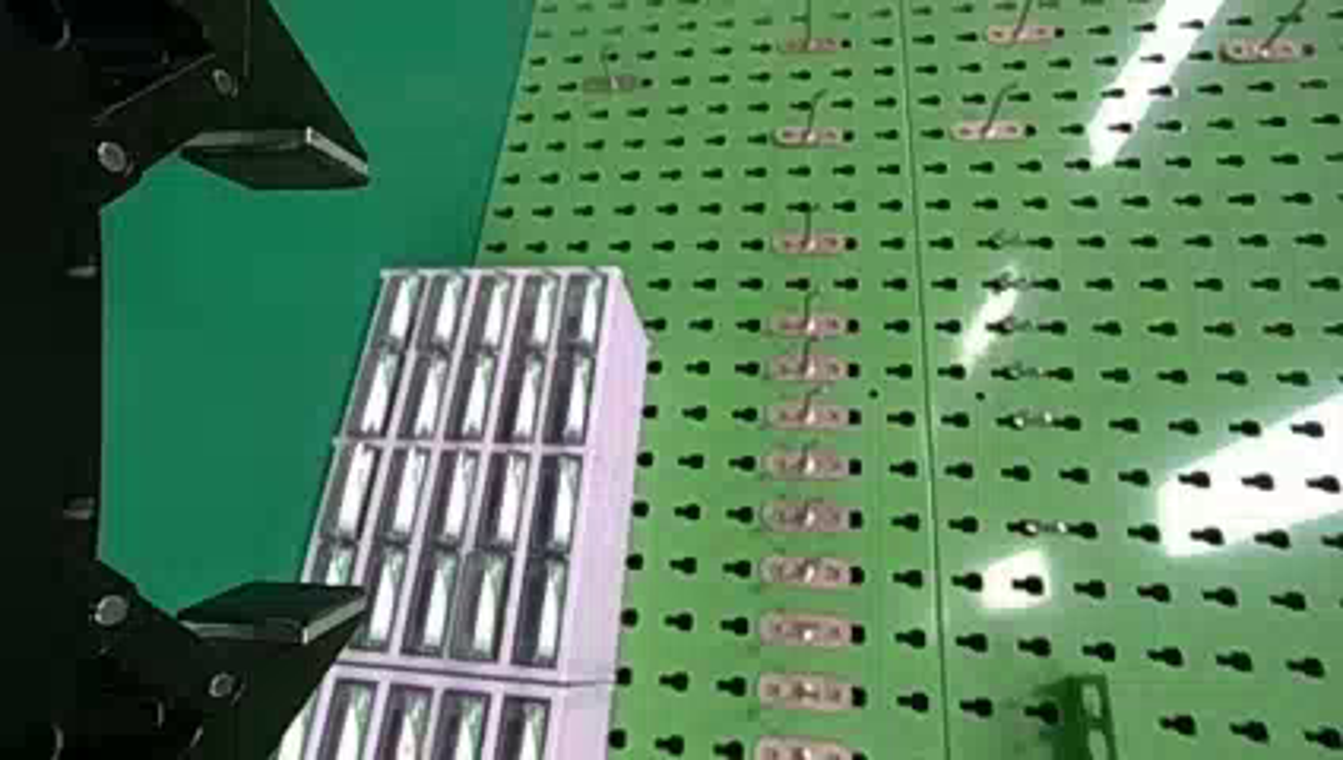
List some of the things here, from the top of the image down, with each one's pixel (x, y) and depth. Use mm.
- metal pegboard hook: [1021, 33], 816 mm
- metal pegboard hook: [796, 45], 859 mm
- metal pegboard hook: [1274, 49], 756 mm
- metal pegboard hook: [606, 83], 879 mm
- metal pegboard hook: [989, 128], 769 mm
- metal pegboard hook: [806, 134], 799 mm
- metal pegboard hook: [812, 242], 744 mm
- metal pegboard hook: [809, 365], 688 mm
- green pegboard: [996, 387], 652 mm
- metal pegboard hook: [783, 517], 632 mm

